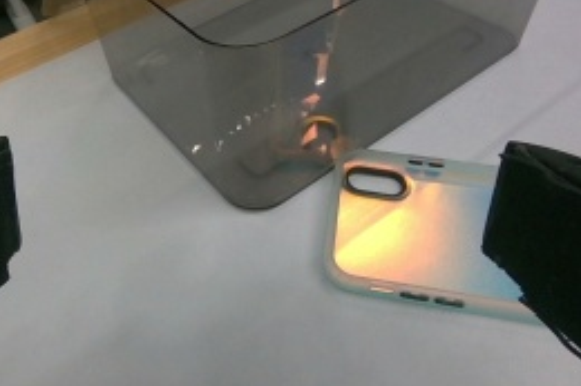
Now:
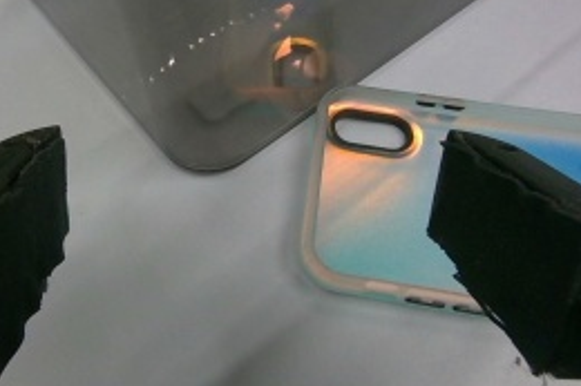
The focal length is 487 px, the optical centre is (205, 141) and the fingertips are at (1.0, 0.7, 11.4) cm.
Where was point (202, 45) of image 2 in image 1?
[256, 119]
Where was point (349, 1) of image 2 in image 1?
[361, 89]
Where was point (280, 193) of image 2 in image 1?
[309, 223]
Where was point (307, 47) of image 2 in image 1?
[327, 123]
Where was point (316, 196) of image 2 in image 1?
[335, 226]
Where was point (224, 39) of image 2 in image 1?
[270, 116]
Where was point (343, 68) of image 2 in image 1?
[354, 137]
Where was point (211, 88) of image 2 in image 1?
[259, 150]
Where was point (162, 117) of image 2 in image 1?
[222, 171]
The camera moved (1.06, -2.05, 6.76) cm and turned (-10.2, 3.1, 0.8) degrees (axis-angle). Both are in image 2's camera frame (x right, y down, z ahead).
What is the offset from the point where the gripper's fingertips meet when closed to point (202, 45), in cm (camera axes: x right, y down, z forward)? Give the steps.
Same point in image 1: (256, 119)
Lens distortion: small
With the camera's turn undone = (256, 119) rotated by (10.2, -3.1, -0.8) degrees = (229, 30)
Disparity in x = 229 - 202 = 27 px
Pixels from centre = 229 - 205 = 24 px
Depth = (focal length * move right - pixels from centre * move ahead) / disparity = (487 * 1.06 - 24 * 6.76) / 27 = (516.22 - 162.24) / 27 = 353.98 / 27 = 13.1 cm
Right of the camera = (x - centre x) * depth / focal length = (202 - 205) * 13.1 / 487 = -0.1 cm
Down from the camera = (y - centre y) * depth / focal length = (45 - 141) * 13.1 / 487 = -2.6 cm
Offset = (right, down, depth) - fingertips = (-0.1, -2.6, 13.1) - (1.0, 0.7, 11.4) = (-1.1, -3.3, 1.7) cm
If I closed now, would that point be between the fingertips? no
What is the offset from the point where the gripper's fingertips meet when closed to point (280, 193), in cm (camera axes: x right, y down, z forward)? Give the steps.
Same point in image 1: (309, 223)
Lens distortion: small
With the camera's turn undone = (309, 223) rotated by (10.2, -3.1, -0.8) degrees = (281, 134)
Disparity in y = 134 - 193 = -59 px
Pixels from centre = 134 - 141 = -7 px
Depth = (focal length * move down - pixels from centre * move ahead) / disparity = (487 * (-2.05) - (-7) * 6.76) / (-59) = (-998.35 - (-47.32)) / (-59) = -951.03 / (-59) = 16.1 cm
Right of the camera = (x - centre x) * depth / focal length = (280 - 205) * 16.1 / 487 = 2.5 cm
Down from the camera = (y - centre y) * depth / focal length = (193 - 141) * 16.1 / 487 = 1.7 cm
Offset = (right, down, depth) - fingertips = (2.5, 1.7, 16.1) - (1.0, 0.7, 11.4) = (1.5, 1.0, 4.7) cm
If I closed now, would that point be between the fingertips? no
